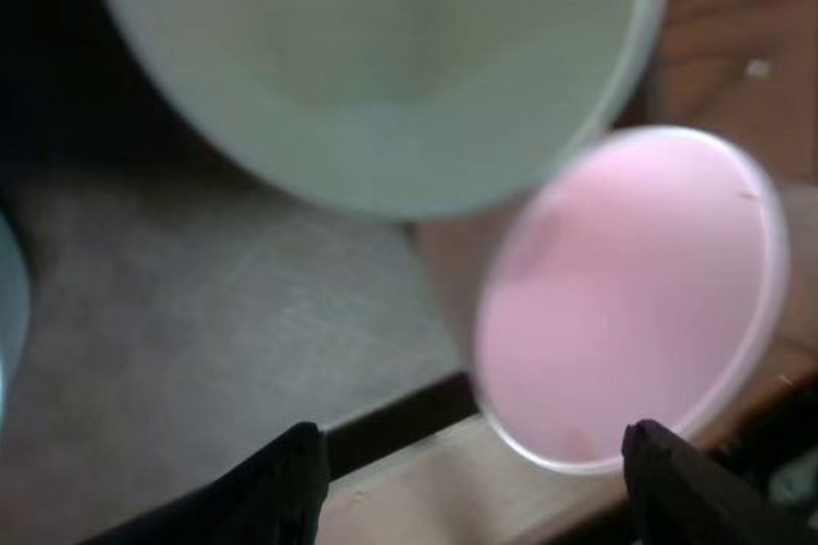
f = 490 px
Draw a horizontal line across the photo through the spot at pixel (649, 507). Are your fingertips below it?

no

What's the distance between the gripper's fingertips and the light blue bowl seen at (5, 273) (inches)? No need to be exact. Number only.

5

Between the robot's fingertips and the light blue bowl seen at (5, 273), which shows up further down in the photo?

the robot's fingertips

